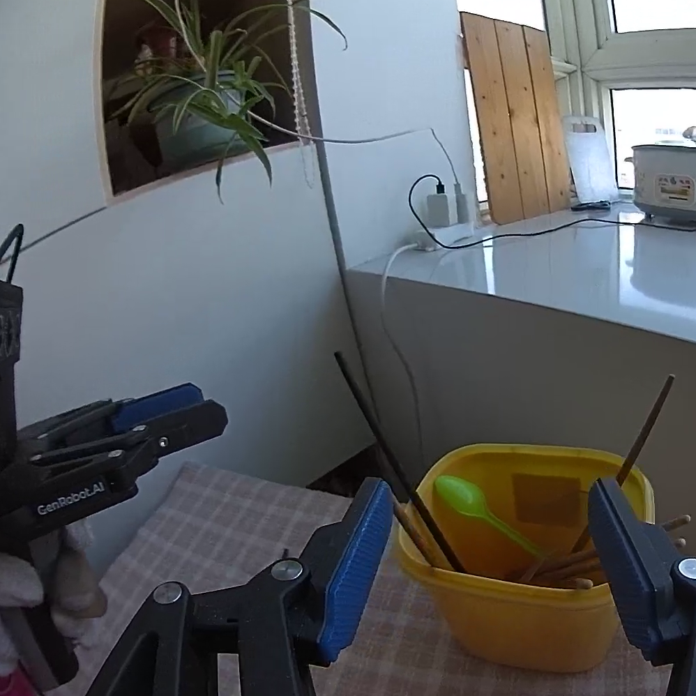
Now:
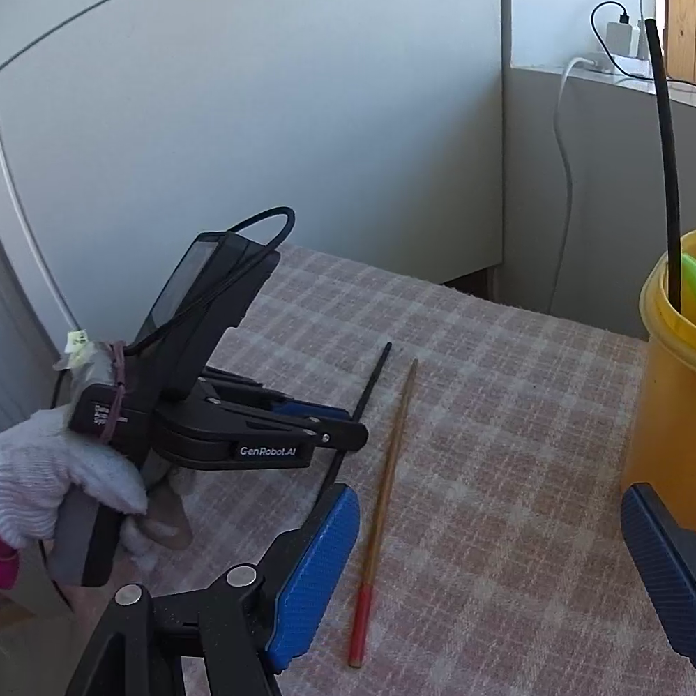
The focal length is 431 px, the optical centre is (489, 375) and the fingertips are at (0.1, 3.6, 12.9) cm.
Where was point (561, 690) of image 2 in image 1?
out of view
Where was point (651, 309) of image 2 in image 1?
[395, 545]
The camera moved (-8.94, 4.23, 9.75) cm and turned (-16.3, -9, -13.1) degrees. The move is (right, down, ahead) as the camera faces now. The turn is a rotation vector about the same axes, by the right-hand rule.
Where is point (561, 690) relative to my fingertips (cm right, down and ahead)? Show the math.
Same point in image 1: out of view, so can't triangulate
Depth by eye ~ 16.5 cm
Right of the camera ~ 3.5 cm
Down from the camera ~ 15.2 cm
Offset = (right, down, depth) - fingertips = (3.5, 15.2, 16.5) - (0.1, 3.6, 12.9) = (3.4, 11.6, 3.6) cm
Between the fingers? no
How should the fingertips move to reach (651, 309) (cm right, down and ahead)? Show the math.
Same point in image 1: (395, 545)
Lens distortion: too large to triangulate
Depth by eye ~ 15.6 cm
Right of the camera ~ 6.2 cm
Down from the camera ~ -2.5 cm
Offset = (right, down, depth) - fingertips = (6.2, -2.5, 15.6) - (0.1, 3.6, 12.9) = (6.1, -6.1, 2.7) cm
Between the fingers? no
